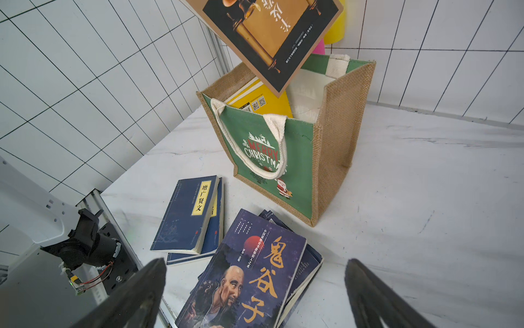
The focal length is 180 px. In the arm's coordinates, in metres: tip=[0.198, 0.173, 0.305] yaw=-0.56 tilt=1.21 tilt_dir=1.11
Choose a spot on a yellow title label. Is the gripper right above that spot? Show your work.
Yellow title label: at (206, 183)
Where the gripper would land: (296, 319)
Offset right in the image ≈ -0.199 m
Offset up in the image ≈ 0.265 m
Image right, in the arm's axes = (cos(yaw), sin(yaw)) = (cos(-0.56), sin(-0.56)) = (0.847, -0.531)
Image up, in the arm's axes = (-sin(yaw), cos(yaw)) = (0.531, 0.847)
Move = offset right · image right + offset up · image up = -0.199 · (0.847, -0.531) + 0.265 · (0.531, 0.847) = (-0.028, 0.330) m
New position = tip + move = (0.198, 0.173) + (-0.028, 0.330) = (0.170, 0.503) m
Length of the move = √((-0.028)² + 0.330²) = 0.331 m
Lined up (within 0.02 m)? 0.331 ≥ 0.02, so no
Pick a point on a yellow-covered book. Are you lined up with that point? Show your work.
Yellow-covered book: at (255, 99)
Where the gripper would land: (296, 319)
Offset right in the image ≈ -0.027 m
Offset up in the image ≈ 0.330 m
Image right, in the arm's axes = (cos(yaw), sin(yaw)) = (cos(-0.56), sin(-0.56)) = (0.847, -0.531)
Image up, in the arm's axes = (-sin(yaw), cos(yaw)) = (0.531, 0.847)
Move = offset right · image right + offset up · image up = -0.027 · (0.847, -0.531) + 0.330 · (0.531, 0.847) = (0.152, 0.294) m
New position = tip + move = (0.198, 0.173) + (0.152, 0.294) = (0.350, 0.467) m
Length of the move = √(0.152² + 0.294²) = 0.331 m
Lined up (within 0.02 m)? 0.331 ≥ 0.02, so no
